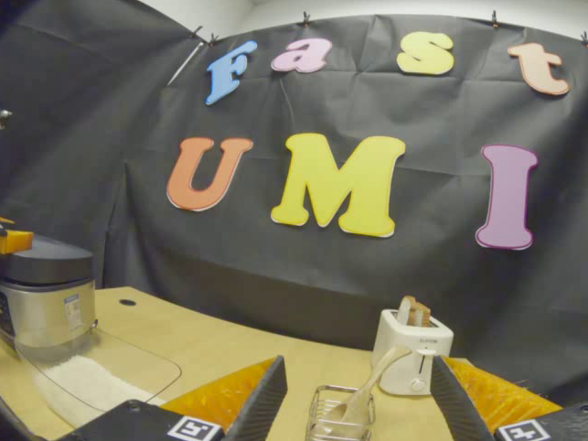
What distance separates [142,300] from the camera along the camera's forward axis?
34.82 inches

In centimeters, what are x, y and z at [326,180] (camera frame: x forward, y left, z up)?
(81.4, -8.8, 12.5)

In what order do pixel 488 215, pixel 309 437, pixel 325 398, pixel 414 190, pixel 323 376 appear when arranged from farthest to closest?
pixel 414 190 > pixel 488 215 > pixel 323 376 > pixel 325 398 > pixel 309 437

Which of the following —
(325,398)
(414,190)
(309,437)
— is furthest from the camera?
(414,190)

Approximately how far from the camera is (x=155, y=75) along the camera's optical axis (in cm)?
111.4

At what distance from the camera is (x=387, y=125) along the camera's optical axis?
786 millimetres

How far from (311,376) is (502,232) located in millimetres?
568

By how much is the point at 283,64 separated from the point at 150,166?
66.7cm

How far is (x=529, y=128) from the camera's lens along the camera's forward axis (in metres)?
0.594

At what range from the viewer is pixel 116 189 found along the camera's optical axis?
1.064 meters

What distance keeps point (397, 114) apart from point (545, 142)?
0.427 meters

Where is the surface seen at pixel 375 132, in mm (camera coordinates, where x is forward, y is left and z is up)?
(795, -217, 287)

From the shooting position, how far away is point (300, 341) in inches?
28.75

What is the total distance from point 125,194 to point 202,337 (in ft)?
2.499

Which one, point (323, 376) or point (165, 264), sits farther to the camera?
point (165, 264)

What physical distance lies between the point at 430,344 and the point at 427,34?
1.107m

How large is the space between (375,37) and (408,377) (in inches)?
46.15

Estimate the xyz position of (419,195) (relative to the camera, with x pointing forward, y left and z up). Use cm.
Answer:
(70.2, -30.8, 7.8)

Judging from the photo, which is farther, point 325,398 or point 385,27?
point 385,27

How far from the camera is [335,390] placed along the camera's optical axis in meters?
0.452

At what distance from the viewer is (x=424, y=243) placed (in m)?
0.667

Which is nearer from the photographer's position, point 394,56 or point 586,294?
point 586,294

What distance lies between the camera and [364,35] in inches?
35.77
